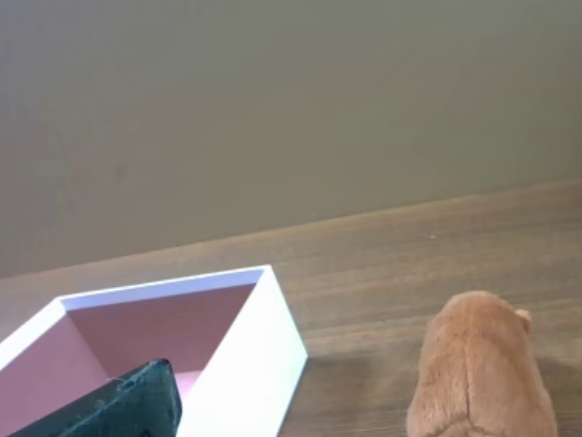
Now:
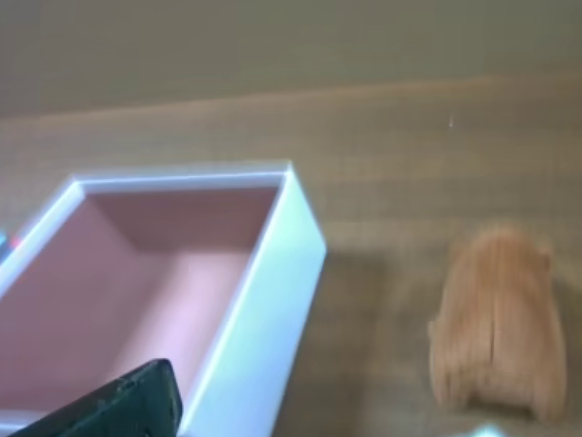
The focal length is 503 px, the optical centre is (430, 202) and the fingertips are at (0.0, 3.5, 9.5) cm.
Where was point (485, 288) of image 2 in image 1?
[456, 339]
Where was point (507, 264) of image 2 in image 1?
[477, 315]
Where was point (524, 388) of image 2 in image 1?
out of view
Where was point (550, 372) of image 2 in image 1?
[537, 428]
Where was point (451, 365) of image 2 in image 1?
[427, 428]
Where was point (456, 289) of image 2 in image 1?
[429, 348]
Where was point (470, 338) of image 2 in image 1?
[443, 392]
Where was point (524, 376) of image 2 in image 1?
[506, 430]
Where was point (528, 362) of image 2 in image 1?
[509, 413]
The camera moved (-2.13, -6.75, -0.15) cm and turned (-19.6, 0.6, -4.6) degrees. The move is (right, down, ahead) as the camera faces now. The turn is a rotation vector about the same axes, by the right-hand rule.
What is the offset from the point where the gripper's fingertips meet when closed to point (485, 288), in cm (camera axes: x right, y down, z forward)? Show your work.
Match in image 1: (456, 339)
Lens distortion: small
Without the rotation = (456, 339) rotated by (19.6, -0.6, 4.6) degrees = (446, 165)
Shift in y = 165 − 288 = -123 px
Pixels from centre = 165 − 202 = -37 px
Depth = (focal length × move down − pixels from centre × move ahead) / shift = (503 × (-6.75) − (-37) × (-0.15)) / (-123) = (-3395.25 − 5.55) / (-123) = -3400.8 / (-123) = 27.6 cm
Right of the camera = (x − centre x) × depth / focal length = (485 − 430) × 27.6 / 503 = 3.0 cm
Down from the camera = (y − centre y) × depth / focal length = (288 − 202) × 27.6 / 503 = 4.7 cm
Offset = (right, down, depth) − fingertips = (3.0, 4.7, 27.6) − (0.0, 3.5, 9.5) = (3.0, 1.2, 18.1) cm
Between the fingers? no
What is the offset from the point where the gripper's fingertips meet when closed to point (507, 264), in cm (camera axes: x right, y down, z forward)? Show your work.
Match in image 1: (477, 315)
Lens distortion: small
Without the rotation = (477, 315) rotated by (19.6, -0.6, 4.6) degrees = (469, 144)
Shift in y = 144 − 264 = -120 px
Pixels from centre = 144 − 202 = -58 px
Depth = (focal length × move down − pixels from centre × move ahead) / shift = (503 × (-6.75) − (-58) × (-0.15)) / (-120) = (-3395.25 − 8.7) / (-120) = -3403.95 / (-120) = 28.4 cm
Right of the camera = (x − centre x) × depth / focal length = (507 − 430) × 28.4 / 503 = 4.3 cm
Down from the camera = (y − centre y) × depth / focal length = (264 − 202) × 28.4 / 503 = 3.5 cm
Offset = (right, down, depth) − fingertips = (4.3, 3.5, 28.4) − (0.0, 3.5, 9.5) = (4.3, 0.0, 18.9) cm
Between the fingers? no
